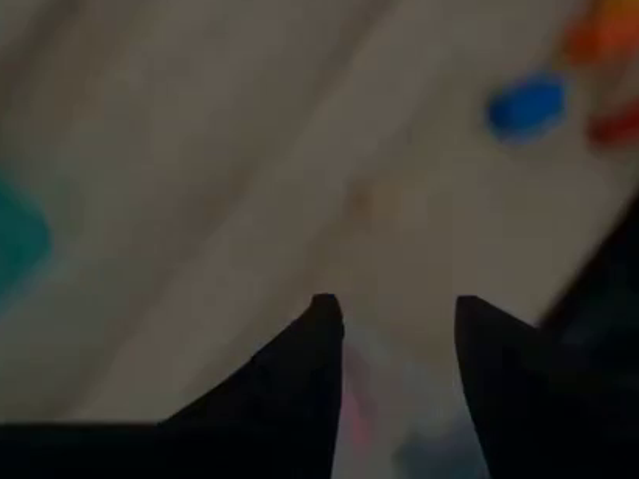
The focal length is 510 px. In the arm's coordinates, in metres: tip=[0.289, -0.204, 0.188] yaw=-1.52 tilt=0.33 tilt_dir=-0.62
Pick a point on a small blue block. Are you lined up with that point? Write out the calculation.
Small blue block: pixel (527, 106)
Where the gripper would land: (306, 234)
Error right in the image ≈ 0.120 m
Error up in the image ≈ 0.072 m
Image right, in the arm's axes = (cos(yaw), sin(yaw)) = (cos(-1.52), sin(-1.52)) = (0.051, -0.999)
Image up, in the arm's axes = (-sin(yaw), cos(yaw)) = (0.999, 0.051)
Move = error right × image right + error up × image up = 0.120 × (0.051, -0.999) + 0.072 × (0.999, 0.051) = (0.078, -0.116) m
Target = tip + move = (0.289, -0.204) + (0.078, -0.116) = (0.367, -0.320) m
Length of the move = √(0.078² + (-0.116)²) = 0.140 m
Lined up (within 0.02 m)? 0.140 ≥ 0.02, so no
